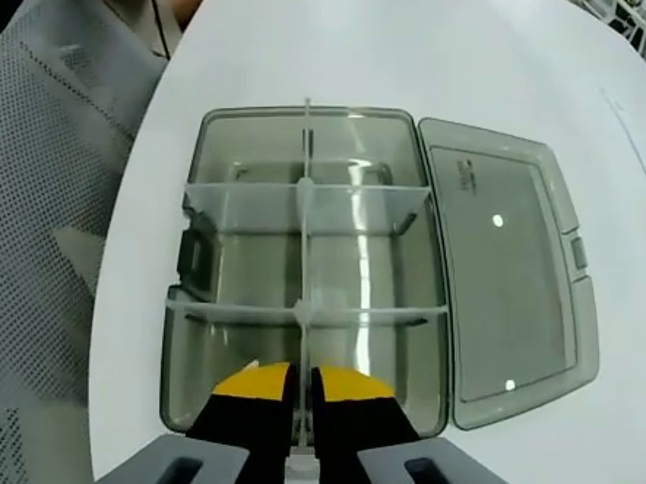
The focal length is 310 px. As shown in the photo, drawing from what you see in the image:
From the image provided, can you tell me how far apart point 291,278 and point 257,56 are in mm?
207

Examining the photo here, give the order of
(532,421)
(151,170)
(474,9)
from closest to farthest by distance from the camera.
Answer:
(532,421), (151,170), (474,9)

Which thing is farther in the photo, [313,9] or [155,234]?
[313,9]

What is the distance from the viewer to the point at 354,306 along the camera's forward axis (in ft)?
0.54

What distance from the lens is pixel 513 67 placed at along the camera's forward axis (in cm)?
25.8

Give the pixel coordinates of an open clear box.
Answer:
[236,242]

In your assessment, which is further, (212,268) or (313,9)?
(313,9)

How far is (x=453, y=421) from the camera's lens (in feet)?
0.35

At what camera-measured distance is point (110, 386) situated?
5.53 inches

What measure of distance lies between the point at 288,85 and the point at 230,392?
0.736 ft

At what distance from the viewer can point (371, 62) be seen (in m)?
0.24

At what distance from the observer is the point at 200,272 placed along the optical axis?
142 mm

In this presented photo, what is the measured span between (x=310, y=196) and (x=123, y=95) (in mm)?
216

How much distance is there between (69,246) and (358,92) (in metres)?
0.25

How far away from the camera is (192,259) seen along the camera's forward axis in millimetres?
130

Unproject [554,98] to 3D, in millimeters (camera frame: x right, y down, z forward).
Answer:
(264, -154, 246)

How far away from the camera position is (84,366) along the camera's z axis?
15.1 centimetres

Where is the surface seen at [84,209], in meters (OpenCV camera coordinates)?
(-0.179, -0.022, 0.181)
